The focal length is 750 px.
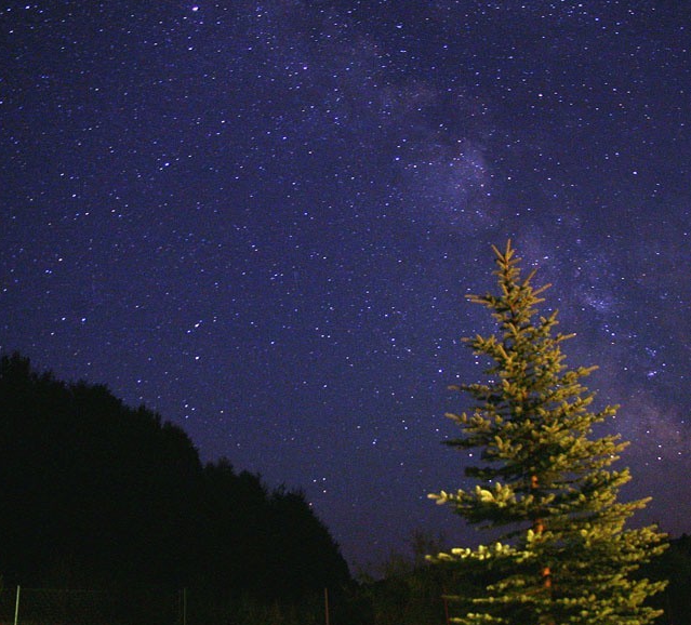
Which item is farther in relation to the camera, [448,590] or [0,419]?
[0,419]

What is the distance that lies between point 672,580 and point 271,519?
20.9 m

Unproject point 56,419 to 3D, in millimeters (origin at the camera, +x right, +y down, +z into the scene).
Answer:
(-12178, 4505, 31293)

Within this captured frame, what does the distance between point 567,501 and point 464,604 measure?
239 cm

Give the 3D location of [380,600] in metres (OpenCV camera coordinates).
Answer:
(1.17, 9.79, 25.25)

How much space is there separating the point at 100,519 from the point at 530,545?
23.0 m

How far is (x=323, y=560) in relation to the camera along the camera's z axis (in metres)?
39.3

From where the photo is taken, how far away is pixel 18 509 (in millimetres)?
28108

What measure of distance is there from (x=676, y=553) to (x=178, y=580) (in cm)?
1913

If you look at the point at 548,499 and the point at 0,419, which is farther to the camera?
the point at 0,419

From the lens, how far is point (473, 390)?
12.5 m

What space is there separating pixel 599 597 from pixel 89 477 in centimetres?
2423

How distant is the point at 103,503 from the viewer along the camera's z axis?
30280mm

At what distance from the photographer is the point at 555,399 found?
1212 cm

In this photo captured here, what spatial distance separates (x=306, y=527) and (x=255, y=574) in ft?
17.6

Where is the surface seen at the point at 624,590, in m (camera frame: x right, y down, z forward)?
(4.15, 4.15, 11.11)

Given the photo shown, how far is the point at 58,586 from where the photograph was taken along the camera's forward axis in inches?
879

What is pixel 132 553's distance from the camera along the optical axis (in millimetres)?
30052

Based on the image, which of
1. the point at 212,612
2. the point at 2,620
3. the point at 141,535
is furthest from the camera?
the point at 141,535

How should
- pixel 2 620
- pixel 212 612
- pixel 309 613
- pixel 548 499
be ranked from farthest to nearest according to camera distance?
pixel 309 613 > pixel 212 612 > pixel 2 620 > pixel 548 499

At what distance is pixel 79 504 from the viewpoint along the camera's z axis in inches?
1165

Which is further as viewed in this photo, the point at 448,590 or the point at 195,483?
the point at 195,483

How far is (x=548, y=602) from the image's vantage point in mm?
10861
